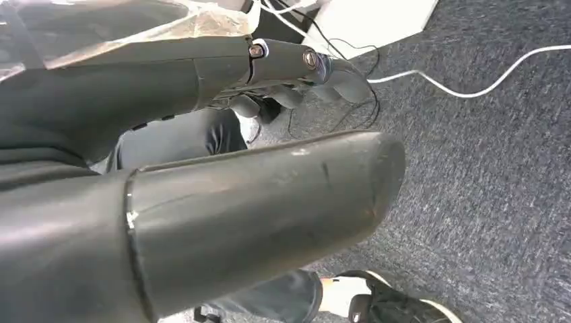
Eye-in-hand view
(1) I'd like the distance from the camera to pixel (306, 129). Report lengths in m.
Solution: About 1.103m
(2) Relative to pixel (402, 237), how far back does pixel (329, 30) sit, in m?
Solution: About 0.602m
(3) Tell me the distance from the camera to pixel (264, 309). Report lengths in m.
Solution: About 0.524m
(4) Depth of pixel (415, 157) minus depth of pixel (531, 200), in m?
Solution: About 0.209m
(5) What's the distance to pixel (390, 235) from the camera position, in m?
Solution: About 0.674m
